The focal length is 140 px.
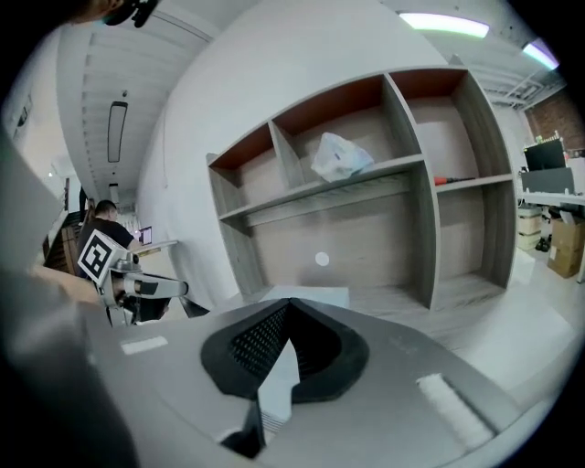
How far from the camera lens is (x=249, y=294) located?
0.548m

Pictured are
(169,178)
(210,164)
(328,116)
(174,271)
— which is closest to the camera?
(328,116)

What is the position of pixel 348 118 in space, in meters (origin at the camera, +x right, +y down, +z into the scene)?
(0.169, -0.341, 0.327)

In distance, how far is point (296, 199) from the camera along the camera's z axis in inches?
17.45

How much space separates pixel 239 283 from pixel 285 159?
47.5 centimetres

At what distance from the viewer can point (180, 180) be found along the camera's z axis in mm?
864

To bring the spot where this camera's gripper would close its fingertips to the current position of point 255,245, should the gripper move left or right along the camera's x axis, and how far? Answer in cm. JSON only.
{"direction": "left", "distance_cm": 15.4}

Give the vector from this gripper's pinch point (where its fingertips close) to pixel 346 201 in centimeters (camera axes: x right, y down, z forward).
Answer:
(16.6, -14.3, 27.6)

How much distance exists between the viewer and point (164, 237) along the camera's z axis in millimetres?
1282

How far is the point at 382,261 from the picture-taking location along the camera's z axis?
374 millimetres

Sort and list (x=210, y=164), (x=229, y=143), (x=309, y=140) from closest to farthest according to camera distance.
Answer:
(x=309, y=140) < (x=210, y=164) < (x=229, y=143)

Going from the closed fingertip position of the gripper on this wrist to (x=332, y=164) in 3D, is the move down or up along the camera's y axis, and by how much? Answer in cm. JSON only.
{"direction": "up", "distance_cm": 18.4}

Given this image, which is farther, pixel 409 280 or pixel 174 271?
pixel 174 271

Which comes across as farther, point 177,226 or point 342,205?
point 177,226

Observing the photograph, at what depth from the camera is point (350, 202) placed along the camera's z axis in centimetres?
37.9

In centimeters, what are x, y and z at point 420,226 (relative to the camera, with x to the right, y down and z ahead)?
(33.0, -1.6, 28.2)

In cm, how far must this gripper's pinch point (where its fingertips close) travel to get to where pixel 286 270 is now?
45.0

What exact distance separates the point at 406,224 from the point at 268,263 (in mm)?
521

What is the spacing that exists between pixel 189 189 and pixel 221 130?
47.8cm

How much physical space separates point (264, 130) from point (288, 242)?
38.2 cm

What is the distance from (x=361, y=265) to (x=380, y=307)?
0.139 metres

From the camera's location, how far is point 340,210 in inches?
15.90

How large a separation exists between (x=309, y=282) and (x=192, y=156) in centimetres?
103.7

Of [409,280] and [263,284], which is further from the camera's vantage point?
[263,284]

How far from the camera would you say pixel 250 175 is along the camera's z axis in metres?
0.535

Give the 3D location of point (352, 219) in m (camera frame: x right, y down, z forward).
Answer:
(0.180, -0.038, 0.394)

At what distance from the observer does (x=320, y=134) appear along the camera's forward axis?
1.238 feet
